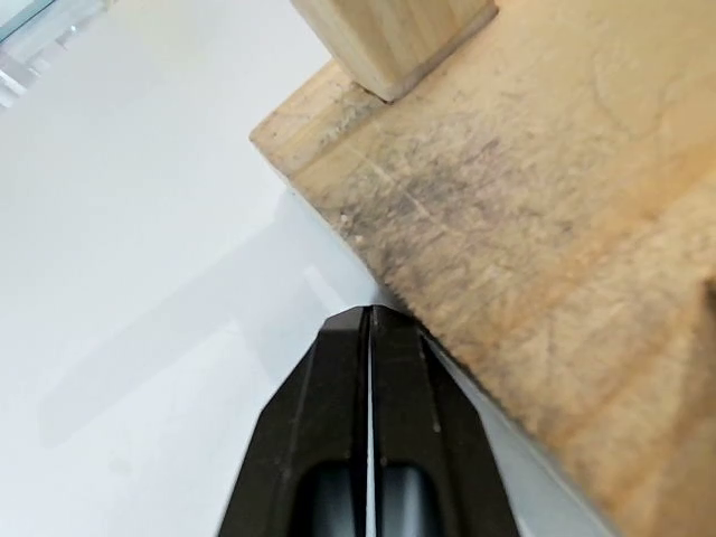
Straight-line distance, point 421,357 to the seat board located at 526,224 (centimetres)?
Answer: 3.8
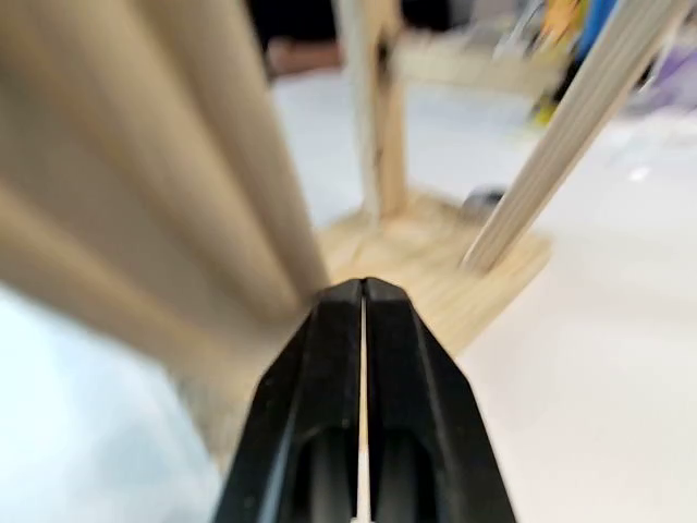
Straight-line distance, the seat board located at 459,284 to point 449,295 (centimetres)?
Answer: 1.3
